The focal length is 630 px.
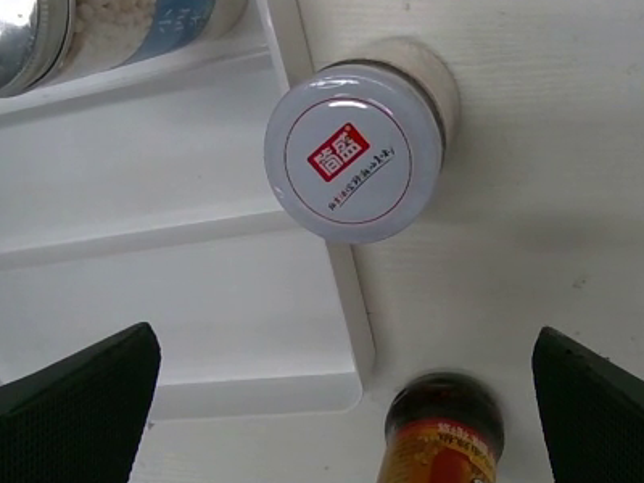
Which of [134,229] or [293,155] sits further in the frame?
[134,229]

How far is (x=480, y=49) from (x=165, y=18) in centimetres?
13.6

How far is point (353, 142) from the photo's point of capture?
21.3 centimetres

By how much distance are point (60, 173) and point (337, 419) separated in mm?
212

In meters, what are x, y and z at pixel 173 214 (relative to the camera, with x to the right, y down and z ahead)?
(-0.080, -0.014, 0.350)

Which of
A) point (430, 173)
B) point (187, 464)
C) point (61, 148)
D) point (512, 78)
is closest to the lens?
point (430, 173)

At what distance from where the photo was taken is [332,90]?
0.209 metres

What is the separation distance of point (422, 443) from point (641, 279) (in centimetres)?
13.4

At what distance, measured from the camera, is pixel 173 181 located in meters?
0.341

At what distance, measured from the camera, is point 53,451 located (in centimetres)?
10.5

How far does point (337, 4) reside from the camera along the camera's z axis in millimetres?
289

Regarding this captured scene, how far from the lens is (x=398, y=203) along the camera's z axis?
217 millimetres

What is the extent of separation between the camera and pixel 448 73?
0.281 metres

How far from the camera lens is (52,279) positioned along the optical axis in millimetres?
389

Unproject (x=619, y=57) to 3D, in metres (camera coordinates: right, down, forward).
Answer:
(0.128, -0.079, 0.264)

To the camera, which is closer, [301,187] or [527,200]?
[301,187]

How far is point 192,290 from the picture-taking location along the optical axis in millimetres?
366

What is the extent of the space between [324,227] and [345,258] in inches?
4.02

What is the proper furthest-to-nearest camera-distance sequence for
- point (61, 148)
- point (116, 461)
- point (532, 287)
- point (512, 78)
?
point (61, 148) → point (532, 287) → point (512, 78) → point (116, 461)

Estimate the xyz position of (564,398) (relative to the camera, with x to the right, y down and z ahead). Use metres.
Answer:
(0.048, 0.031, 0.119)

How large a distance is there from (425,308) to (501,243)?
0.180 feet

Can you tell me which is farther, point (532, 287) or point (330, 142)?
point (532, 287)

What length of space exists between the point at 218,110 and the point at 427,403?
7.21 inches
